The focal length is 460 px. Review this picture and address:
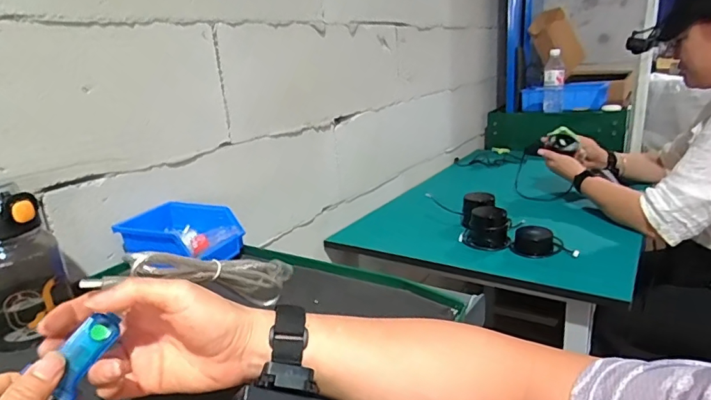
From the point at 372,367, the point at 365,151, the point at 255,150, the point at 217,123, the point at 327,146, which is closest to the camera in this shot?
the point at 372,367

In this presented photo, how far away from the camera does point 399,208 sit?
1.171 meters

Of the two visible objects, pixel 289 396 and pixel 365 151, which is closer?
pixel 289 396

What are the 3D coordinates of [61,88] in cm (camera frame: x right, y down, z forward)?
(-37.7, -14.3, 58.7)

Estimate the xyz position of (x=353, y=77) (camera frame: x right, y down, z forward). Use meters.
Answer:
(-0.004, -0.334, 1.249)

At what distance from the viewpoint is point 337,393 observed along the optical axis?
13.25 inches

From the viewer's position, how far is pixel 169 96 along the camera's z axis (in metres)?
0.709

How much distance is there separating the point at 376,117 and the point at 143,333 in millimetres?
1095

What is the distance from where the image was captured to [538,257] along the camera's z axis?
0.878 metres

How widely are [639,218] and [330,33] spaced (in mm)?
801

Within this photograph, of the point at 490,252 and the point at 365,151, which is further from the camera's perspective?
the point at 365,151

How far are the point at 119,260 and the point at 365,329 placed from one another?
459 mm

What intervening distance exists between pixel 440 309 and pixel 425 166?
40.40 inches

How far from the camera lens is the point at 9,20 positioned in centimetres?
52.8

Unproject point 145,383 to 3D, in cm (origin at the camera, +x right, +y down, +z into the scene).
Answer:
(-15.2, 13.3, 33.2)

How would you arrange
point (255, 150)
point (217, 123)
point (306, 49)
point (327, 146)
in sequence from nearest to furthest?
point (217, 123) < point (255, 150) < point (327, 146) < point (306, 49)

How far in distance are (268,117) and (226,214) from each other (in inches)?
29.60

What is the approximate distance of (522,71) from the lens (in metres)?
2.063

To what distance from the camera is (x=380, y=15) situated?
142.7cm

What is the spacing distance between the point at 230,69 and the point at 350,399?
1.096 metres

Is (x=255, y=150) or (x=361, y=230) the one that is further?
(x=361, y=230)

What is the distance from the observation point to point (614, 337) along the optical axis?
3.680 feet

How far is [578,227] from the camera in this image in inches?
39.43
